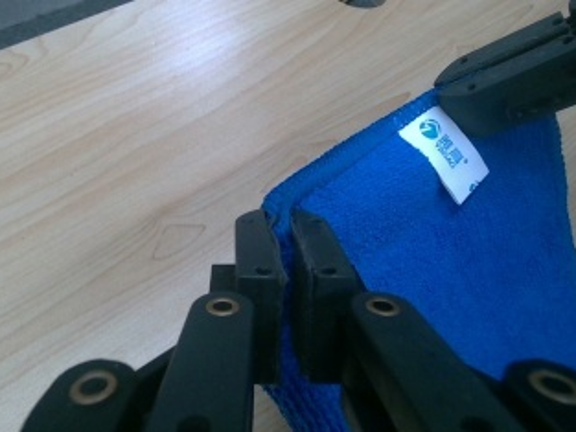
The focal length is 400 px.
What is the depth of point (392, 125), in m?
0.14
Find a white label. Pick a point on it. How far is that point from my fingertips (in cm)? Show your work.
Where the fingertips would meet: pixel (270, 247), depth ~ 11.4 cm
White label: pixel (431, 133), depth ~ 13.7 cm
Ahead = object depth - fingertip depth = 13.7 - 11.4 = 2.3 cm
Right of the fingertips ~ 5.7 cm
Down from the fingertips ~ -3.8 cm
Straight-line distance = sqrt(ahead**2 + right**2 + down**2) = sqrt(2.3**2 + 5.7**2 + (-3.8)**2) = 7.2 cm
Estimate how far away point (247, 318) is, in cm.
6.3
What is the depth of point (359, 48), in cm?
28.8
